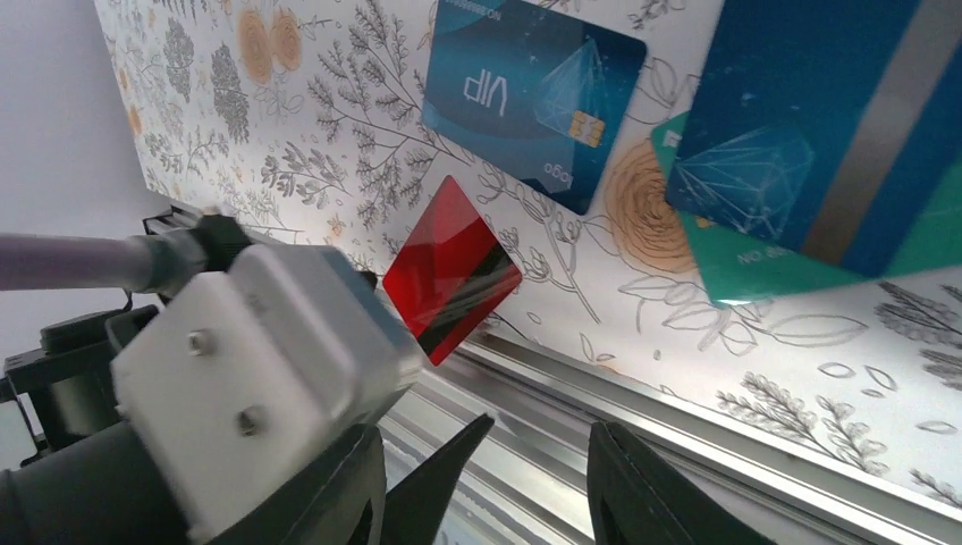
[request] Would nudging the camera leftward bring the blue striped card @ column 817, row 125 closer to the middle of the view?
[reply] no
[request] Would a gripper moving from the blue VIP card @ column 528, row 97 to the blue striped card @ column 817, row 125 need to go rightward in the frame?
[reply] yes
